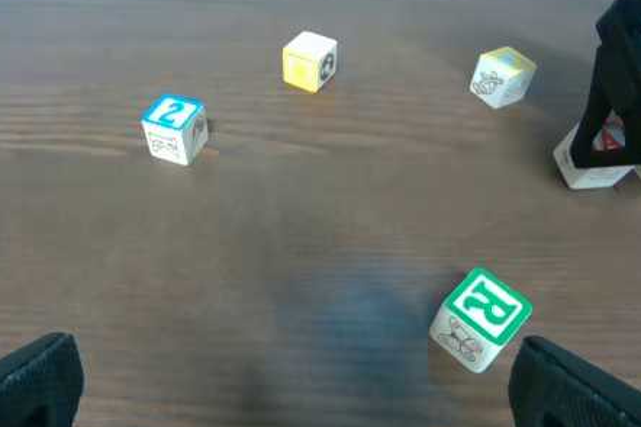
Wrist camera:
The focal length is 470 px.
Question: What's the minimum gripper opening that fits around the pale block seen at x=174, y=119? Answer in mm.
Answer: 43 millimeters

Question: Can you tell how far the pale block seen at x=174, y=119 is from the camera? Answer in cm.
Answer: 28.7 centimeters

